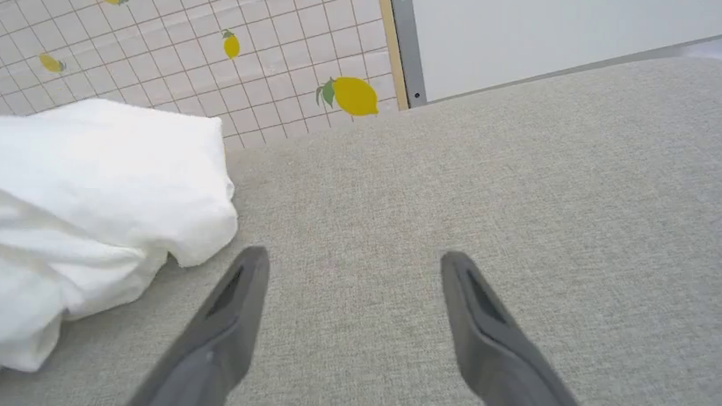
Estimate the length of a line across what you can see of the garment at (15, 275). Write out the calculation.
Physical size: about 13.1 cm
Edges: (3, 116), (23, 371)
Size in the image = sqrt((23 - 3)^2 + (371 - 116)^2) = 256 px
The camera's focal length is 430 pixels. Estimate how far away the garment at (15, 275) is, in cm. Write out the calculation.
Distance = focal length * physical size / size in the image = 430 * 13.1 / 256 = 22.0 cm
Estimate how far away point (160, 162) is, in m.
0.24
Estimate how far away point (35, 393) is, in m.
0.20
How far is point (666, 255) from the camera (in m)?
0.20
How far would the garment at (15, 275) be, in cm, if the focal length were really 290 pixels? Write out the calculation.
Distance = focal length * physical size / size in the image = 290 * 13.1 / 256 = 14.8 cm
